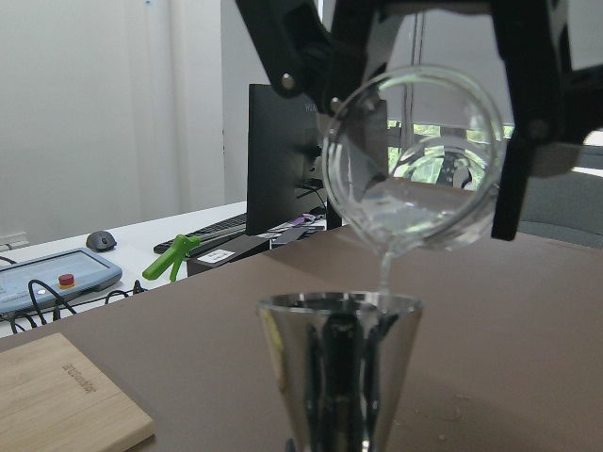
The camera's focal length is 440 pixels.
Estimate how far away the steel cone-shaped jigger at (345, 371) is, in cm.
12.7
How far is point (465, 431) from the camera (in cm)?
45.1
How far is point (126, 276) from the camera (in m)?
1.047
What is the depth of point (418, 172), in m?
0.135
